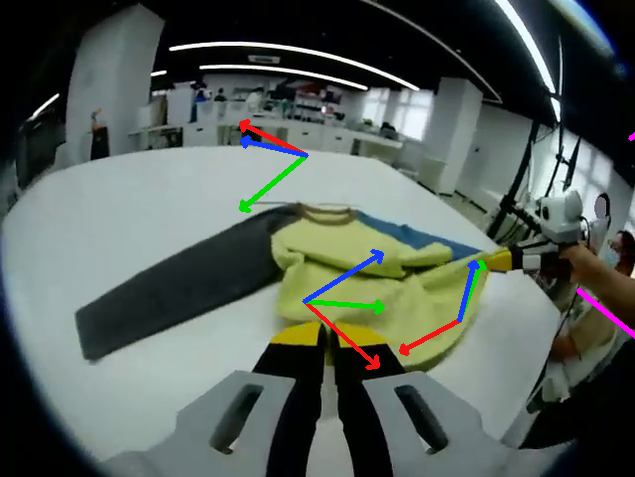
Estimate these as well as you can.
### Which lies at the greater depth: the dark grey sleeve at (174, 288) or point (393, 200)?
Point (393, 200).

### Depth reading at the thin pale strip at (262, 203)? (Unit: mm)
~435 mm.

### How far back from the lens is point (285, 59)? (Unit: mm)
~4585 mm.

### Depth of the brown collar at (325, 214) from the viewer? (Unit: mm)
~439 mm.

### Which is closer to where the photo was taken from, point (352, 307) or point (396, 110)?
Point (352, 307).

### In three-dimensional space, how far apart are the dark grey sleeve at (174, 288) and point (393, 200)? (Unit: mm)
~592 mm.

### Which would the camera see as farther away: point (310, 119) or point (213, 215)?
Point (310, 119).

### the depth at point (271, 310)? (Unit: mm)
~223 mm.

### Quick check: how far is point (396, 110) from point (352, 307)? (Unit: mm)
~6510 mm.

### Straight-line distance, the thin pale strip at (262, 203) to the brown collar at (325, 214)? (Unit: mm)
~138 mm.

